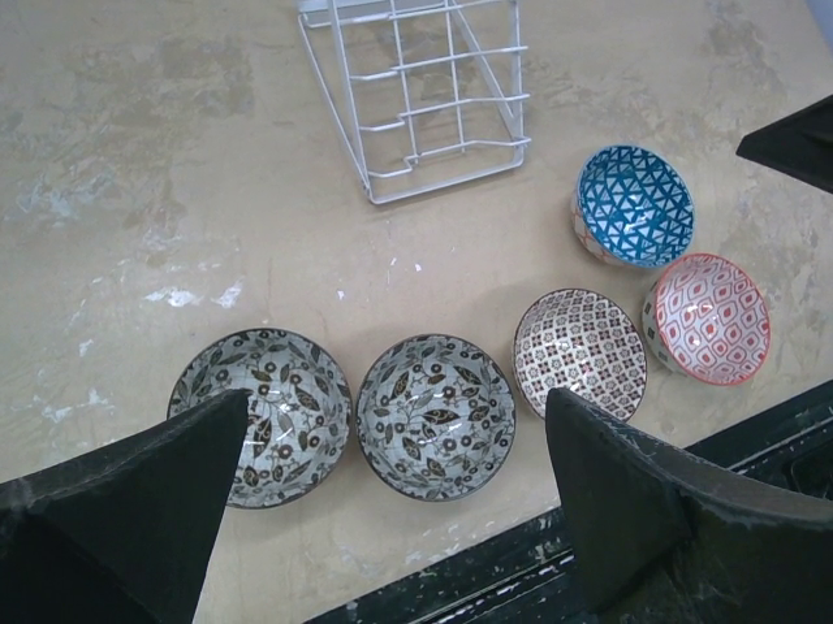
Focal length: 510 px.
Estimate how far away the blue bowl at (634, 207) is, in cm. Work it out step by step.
Real size: about 10.7 cm
Edges: (634, 146), (634, 264)
Size in pixels = 264 - 146 = 118 px
Distance = focal length * real size / size in pixels = 510 * 10.7 / 118 = 46.2 cm
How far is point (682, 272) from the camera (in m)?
0.441
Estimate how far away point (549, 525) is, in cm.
41.9
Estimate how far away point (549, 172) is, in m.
0.495
